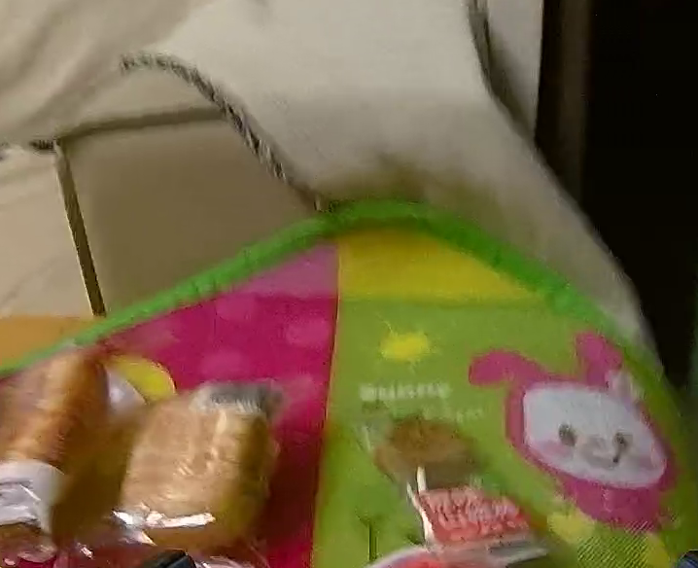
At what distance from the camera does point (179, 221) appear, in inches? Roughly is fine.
I'd estimate 15 in.
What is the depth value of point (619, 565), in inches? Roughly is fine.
I'd estimate 9 in.
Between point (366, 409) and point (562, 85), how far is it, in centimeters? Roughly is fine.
The distance is about 48 cm.
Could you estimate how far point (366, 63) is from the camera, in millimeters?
Its depth is about 385 mm.
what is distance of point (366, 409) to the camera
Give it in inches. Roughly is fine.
About 13 in from the camera.
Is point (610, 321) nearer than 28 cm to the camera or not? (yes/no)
no
